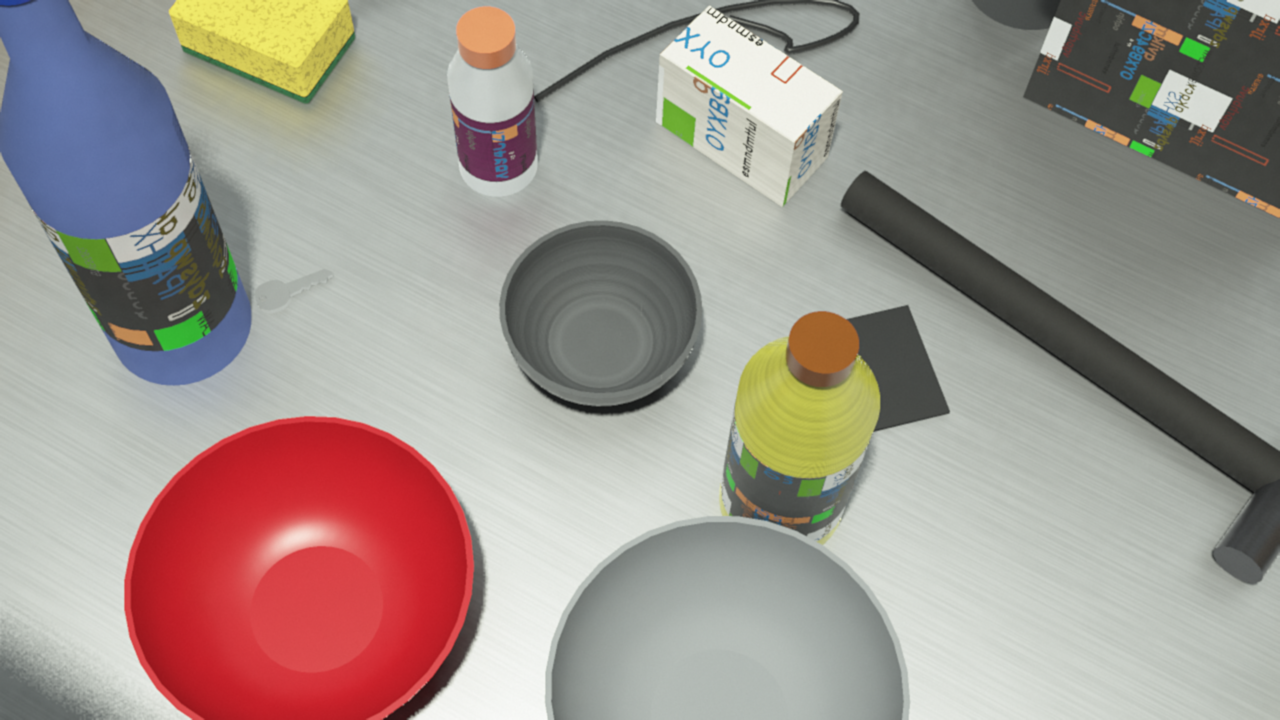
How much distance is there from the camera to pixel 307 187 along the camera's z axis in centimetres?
91.8

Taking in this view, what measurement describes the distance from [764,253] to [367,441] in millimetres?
254

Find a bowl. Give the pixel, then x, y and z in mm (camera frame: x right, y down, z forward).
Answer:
(299, 575), at (-171, 108, 808)

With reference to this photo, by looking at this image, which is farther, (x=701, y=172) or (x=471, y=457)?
(x=701, y=172)

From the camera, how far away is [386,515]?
0.812 meters

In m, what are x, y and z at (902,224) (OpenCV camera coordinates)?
(0.145, -0.075, 0.890)

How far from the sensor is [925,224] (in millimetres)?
887

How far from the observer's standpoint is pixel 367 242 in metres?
0.903

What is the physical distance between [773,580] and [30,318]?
427mm

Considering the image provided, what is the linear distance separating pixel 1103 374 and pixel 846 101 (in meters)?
0.227

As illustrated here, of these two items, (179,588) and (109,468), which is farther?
(109,468)

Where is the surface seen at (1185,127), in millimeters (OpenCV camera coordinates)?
(308, -131, 907)

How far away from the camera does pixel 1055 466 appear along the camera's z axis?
33.48 inches

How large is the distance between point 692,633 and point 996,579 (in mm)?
159

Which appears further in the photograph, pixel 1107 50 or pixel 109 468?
pixel 1107 50

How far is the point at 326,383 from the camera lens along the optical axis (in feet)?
2.828

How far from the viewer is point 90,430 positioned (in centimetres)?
84.6

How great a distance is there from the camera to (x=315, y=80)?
0.939 metres
